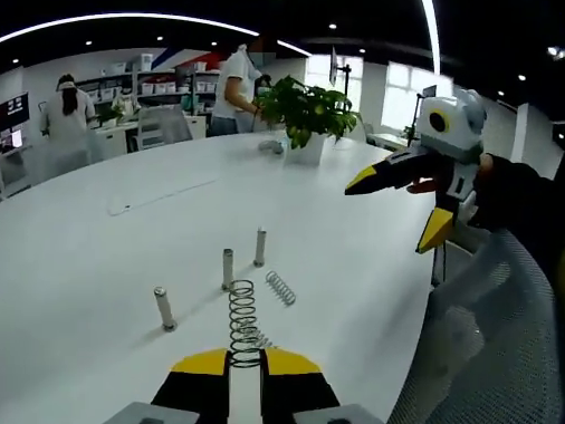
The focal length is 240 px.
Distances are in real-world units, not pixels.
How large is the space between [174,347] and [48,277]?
0.263 metres

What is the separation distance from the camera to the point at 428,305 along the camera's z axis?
308 mm

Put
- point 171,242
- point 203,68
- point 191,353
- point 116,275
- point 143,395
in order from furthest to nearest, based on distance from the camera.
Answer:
point 203,68 > point 171,242 > point 116,275 > point 191,353 > point 143,395

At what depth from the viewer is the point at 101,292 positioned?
0.233m

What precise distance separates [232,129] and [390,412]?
165.2 cm

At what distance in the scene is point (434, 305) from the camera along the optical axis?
0.963ft

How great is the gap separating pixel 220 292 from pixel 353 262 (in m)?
0.218

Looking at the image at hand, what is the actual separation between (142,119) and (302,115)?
2486 mm

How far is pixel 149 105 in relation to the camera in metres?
4.159

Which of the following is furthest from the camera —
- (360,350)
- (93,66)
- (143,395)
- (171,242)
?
(93,66)

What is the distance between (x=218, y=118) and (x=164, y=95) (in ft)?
12.726

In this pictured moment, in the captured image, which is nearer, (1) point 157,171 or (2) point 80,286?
(2) point 80,286

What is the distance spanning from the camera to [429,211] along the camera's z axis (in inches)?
25.94

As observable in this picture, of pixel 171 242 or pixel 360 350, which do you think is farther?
pixel 171 242

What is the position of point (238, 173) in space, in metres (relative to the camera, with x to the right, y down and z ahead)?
(-0.133, -0.120, 0.713)

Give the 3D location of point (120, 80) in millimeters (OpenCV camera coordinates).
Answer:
(-3267, -2978, 3599)

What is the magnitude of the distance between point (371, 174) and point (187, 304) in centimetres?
27.1

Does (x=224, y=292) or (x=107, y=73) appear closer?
(x=224, y=292)

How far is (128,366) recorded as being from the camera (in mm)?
159

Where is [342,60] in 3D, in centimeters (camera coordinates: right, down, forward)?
(153.6, -363.9, 471.4)

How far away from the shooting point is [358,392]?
176mm

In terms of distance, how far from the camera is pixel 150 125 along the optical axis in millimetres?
2422

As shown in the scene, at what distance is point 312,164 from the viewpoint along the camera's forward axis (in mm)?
905
